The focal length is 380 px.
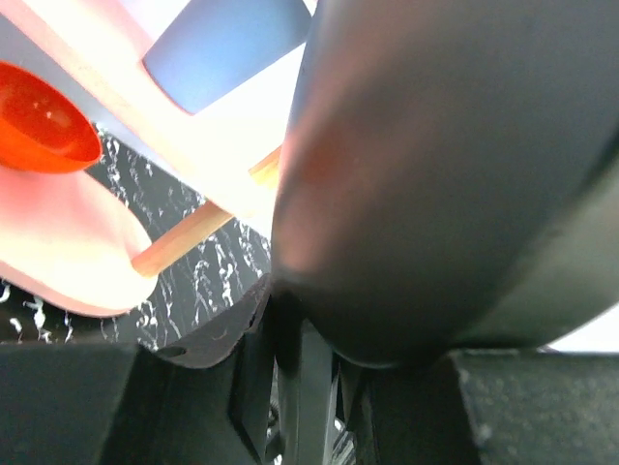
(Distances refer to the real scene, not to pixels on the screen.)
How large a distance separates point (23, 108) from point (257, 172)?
0.221m

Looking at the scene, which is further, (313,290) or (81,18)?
(81,18)

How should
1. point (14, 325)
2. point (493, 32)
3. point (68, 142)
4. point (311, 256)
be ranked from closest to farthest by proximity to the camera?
point (493, 32) < point (311, 256) < point (14, 325) < point (68, 142)

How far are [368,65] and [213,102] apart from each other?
0.294 m

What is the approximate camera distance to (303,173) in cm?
8.0

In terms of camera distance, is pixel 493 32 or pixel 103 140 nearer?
pixel 493 32

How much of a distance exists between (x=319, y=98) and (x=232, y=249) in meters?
0.686

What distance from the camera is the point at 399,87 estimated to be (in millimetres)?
58

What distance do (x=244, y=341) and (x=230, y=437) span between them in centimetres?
1.8

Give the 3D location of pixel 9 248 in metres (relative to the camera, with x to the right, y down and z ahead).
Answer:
(-0.239, 0.010, 0.296)

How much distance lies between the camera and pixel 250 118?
0.686 meters

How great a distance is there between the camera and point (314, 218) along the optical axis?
3.03 inches

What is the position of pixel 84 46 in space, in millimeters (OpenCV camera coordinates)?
(-138, -115, 227)

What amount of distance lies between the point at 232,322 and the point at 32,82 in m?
0.388

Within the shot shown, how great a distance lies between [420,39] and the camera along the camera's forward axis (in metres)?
0.054

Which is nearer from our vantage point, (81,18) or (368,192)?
(368,192)

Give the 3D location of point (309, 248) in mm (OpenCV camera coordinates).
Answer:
(0, 3, 79)

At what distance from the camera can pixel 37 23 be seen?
205mm

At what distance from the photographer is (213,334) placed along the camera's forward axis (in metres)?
0.085

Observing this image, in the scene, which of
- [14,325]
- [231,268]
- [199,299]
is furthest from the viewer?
[231,268]

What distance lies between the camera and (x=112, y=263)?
38.4 centimetres

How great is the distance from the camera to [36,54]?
499 mm

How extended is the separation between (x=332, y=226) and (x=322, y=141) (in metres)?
0.017
